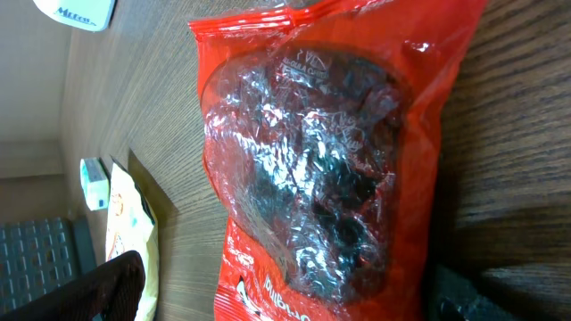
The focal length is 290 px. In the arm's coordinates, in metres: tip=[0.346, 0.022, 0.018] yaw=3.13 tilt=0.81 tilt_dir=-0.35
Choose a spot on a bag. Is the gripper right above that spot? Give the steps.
Bag: pixel (327, 75)
Going straight down, the gripper lands at: (282, 266)
Error right in the image ≈ 0.015 m
Error up in the image ≈ 0.059 m
Image right, in the arm's axes = (cos(yaw), sin(yaw)) = (cos(3.13), sin(3.13)) = (-1.000, 0.012)
Image up, in the arm's axes = (-sin(yaw), cos(yaw)) = (-0.012, -1.000)
Move = error right · image right + error up · image up = 0.015 · (-1.000, 0.012) + 0.059 · (-0.012, -1.000) = (-0.016, -0.059) m
New position = tip + move = (0.346, 0.022) + (-0.016, -0.059) = (0.330, -0.037) m
Distance to move = √((-0.016)² + (-0.059)²) = 0.061 m
Lined up (within 0.02 m)? 0.061 ≥ 0.02, so no
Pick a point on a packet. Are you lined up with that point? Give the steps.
Packet: pixel (131, 218)
Going straight down, the gripper lands at: (282, 266)
Error right in the image ≈ -0.241 m
Error up in the image ≈ -0.061 m (as if seen from straight overhead; perspective puts the point's pixel above the landing spot)
Image right, in the arm's axes = (cos(yaw), sin(yaw)) = (cos(3.13), sin(3.13)) = (-1.000, 0.012)
Image up, in the arm's axes = (-sin(yaw), cos(yaw)) = (-0.012, -1.000)
Move = error right · image right + error up · image up = -0.241 · (-1.000, 0.012) + (-0.061) · (-0.012, -1.000) = (0.242, 0.058) m
New position = tip + move = (0.346, 0.022) + (0.242, 0.058) = (0.588, 0.080) m
Distance to move = √(0.242² + 0.058²) = 0.249 m
Lined up (within 0.02 m)? 0.249 ≥ 0.02, so no
